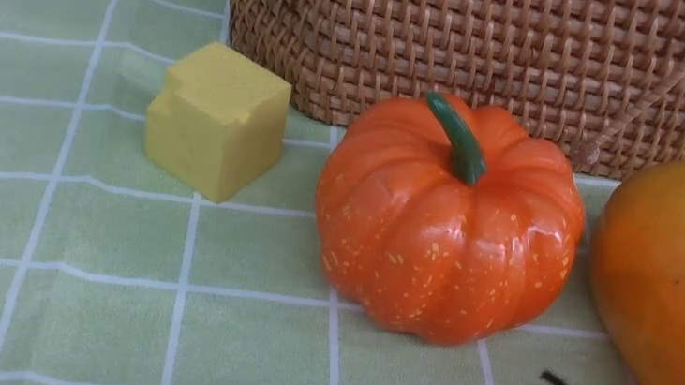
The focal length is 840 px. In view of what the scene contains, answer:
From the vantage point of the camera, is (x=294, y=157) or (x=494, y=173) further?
(x=294, y=157)

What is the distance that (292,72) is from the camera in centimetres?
33.0

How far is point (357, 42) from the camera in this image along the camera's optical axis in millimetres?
309

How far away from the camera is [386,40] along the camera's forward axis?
1.011 feet

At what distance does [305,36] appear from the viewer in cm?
31.8

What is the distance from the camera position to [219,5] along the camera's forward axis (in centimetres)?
38.3

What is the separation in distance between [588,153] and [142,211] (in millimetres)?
172

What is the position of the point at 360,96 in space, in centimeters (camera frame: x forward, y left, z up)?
(32.5, -0.7, 3.7)

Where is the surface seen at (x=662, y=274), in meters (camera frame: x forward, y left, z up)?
(0.249, -0.093, -0.024)

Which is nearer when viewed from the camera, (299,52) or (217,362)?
(217,362)

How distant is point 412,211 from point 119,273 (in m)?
0.10

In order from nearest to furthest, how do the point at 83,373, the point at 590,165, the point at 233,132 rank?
1. the point at 83,373
2. the point at 233,132
3. the point at 590,165

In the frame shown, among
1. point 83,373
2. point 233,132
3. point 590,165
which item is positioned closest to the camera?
point 83,373

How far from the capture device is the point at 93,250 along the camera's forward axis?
0.27m

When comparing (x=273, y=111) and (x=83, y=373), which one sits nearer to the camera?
(x=83, y=373)

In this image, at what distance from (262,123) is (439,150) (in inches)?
2.69

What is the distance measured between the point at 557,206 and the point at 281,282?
89 mm

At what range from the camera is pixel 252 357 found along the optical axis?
0.25 m

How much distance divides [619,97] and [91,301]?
0.20 m

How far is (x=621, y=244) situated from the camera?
0.882ft

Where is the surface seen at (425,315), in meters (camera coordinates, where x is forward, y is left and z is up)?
(0.243, -0.024, -0.036)

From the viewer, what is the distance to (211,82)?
28.5 centimetres

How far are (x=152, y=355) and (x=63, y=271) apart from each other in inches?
1.66
